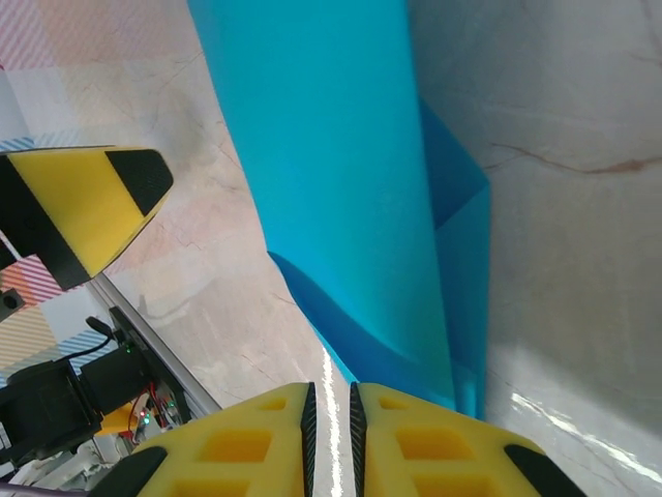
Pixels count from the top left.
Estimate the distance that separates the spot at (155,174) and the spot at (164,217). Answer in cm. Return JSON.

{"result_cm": 9.4}

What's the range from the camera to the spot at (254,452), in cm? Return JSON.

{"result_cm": 6.9}

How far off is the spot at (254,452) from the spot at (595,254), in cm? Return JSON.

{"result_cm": 7.1}

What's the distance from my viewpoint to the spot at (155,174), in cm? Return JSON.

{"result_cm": 16.1}

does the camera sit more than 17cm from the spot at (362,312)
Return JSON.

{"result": false}

